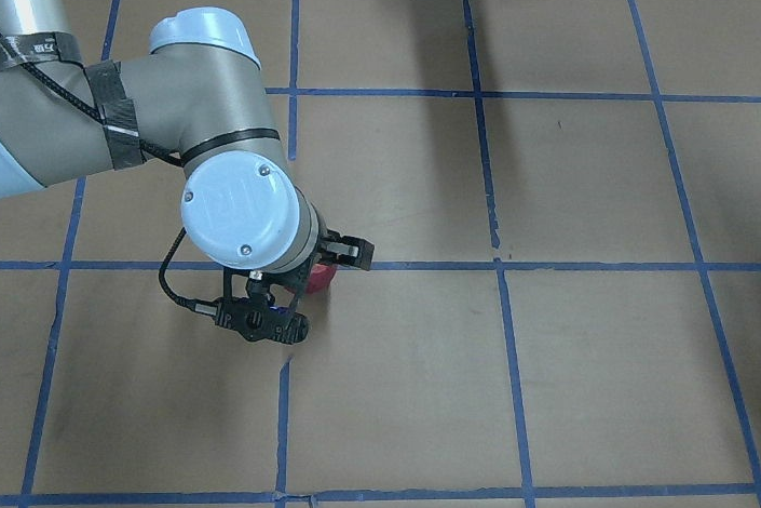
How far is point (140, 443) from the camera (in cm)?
75.1
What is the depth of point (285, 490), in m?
0.738
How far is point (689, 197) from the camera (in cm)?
91.8
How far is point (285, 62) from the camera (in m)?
0.991
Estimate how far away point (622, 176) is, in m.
0.936
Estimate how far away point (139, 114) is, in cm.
53.0
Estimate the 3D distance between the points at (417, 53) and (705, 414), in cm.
54.3
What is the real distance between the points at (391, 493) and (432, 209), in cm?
31.6
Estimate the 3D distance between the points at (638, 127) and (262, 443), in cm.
60.3
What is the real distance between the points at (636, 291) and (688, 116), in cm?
26.5
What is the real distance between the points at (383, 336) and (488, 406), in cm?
13.1
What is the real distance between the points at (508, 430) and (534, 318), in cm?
12.6
